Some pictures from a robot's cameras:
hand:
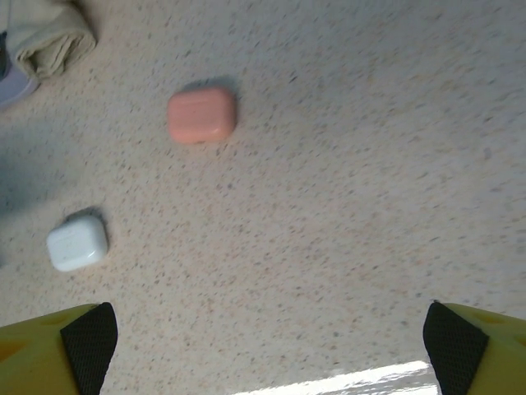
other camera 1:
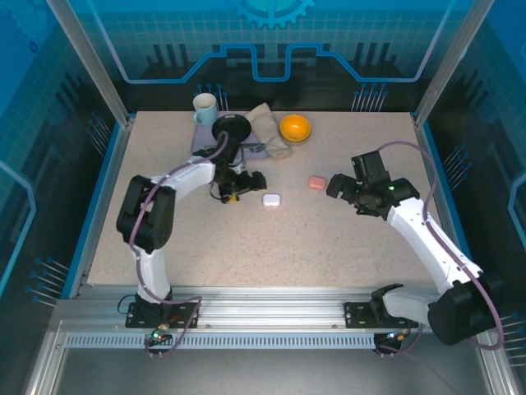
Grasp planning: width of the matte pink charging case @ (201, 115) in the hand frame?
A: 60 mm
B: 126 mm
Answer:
A: 60 mm
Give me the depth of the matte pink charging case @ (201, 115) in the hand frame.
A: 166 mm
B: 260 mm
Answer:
B: 260 mm
